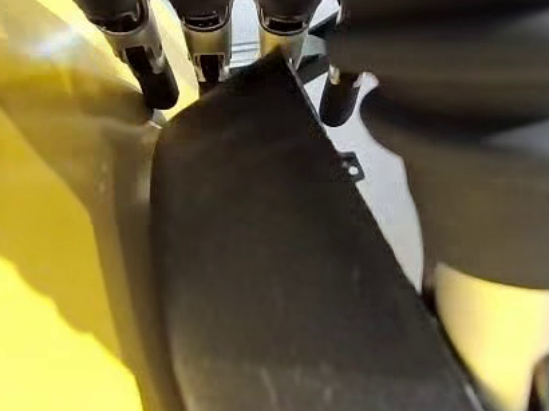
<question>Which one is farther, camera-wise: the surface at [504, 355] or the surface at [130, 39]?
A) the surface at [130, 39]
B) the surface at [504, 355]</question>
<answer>A</answer>
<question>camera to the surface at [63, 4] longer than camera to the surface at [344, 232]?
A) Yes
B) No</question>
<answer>A</answer>
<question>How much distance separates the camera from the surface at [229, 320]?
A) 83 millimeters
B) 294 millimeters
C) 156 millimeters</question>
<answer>A</answer>
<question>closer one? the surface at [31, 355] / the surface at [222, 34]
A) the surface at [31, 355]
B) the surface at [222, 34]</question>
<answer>A</answer>
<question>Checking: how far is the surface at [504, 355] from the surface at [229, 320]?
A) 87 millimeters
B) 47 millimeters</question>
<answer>B</answer>
